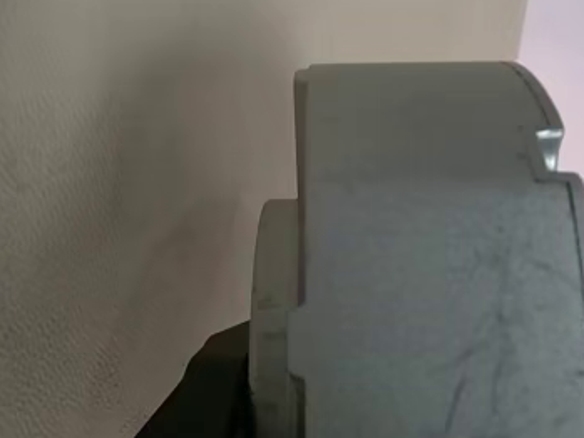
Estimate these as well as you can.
how far is it point 280,368 to the motor housing at 447,375
Use cm.
Answer: 1.9 cm
Tell me the distance between point 543,385 and point 400,275. Use cm.
Answer: 1.8 cm
Need the closer of point 102,320 and point 543,385 to the camera.
Answer: point 543,385
Tell me how far into the scene the motor housing at 447,375 sits, measured from the camera. Use cm.
Answer: 6.1 cm
Between point 102,320 and point 457,405, what's the distance, in cm?
Answer: 6.5 cm
